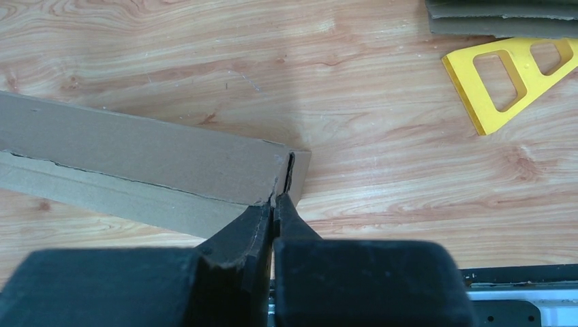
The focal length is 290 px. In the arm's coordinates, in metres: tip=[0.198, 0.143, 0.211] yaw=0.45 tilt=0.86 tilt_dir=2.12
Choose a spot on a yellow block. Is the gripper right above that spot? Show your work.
Yellow block: pixel (532, 82)
Spot straight below the gripper: (302, 174)
Offset right in the picture ≈ 0.237 m
Offset up in the picture ≈ 0.093 m
Picture right, in the arm's axes = (cos(yaw), sin(yaw)) = (cos(0.45), sin(0.45)) = (0.900, 0.435)
Picture up, in the arm's axes = (-sin(yaw), cos(yaw)) = (-0.435, 0.900)
Move = offset right × picture right + offset up × picture up = 0.237 × (0.900, 0.435) + 0.093 × (-0.435, 0.900) = (0.173, 0.187) m
Target = tip + move = (0.198, 0.143) + (0.173, 0.187) = (0.371, 0.330) m
Distance to move = √(0.173² + 0.187²) = 0.255 m
Lined up (within 0.02 m)? 0.255 ≥ 0.02, so no
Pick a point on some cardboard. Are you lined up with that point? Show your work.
Cardboard: pixel (510, 18)
Spot straight below the gripper: (302, 174)
Offset right in the picture ≈ 0.209 m
Offset up in the picture ≈ 0.154 m
Picture right, in the arm's axes = (cos(yaw), sin(yaw)) = (cos(0.45), sin(0.45)) = (0.900, 0.435)
Picture up, in the arm's axes = (-sin(yaw), cos(yaw)) = (-0.435, 0.900)
Move = offset right × picture right + offset up × picture up = 0.209 × (0.900, 0.435) + 0.154 × (-0.435, 0.900) = (0.121, 0.230) m
Target = tip + move = (0.198, 0.143) + (0.121, 0.230) = (0.319, 0.373) m
Distance to move = √(0.121² + 0.230²) = 0.260 m
Lined up (within 0.02 m)? 0.260 ≥ 0.02, so no
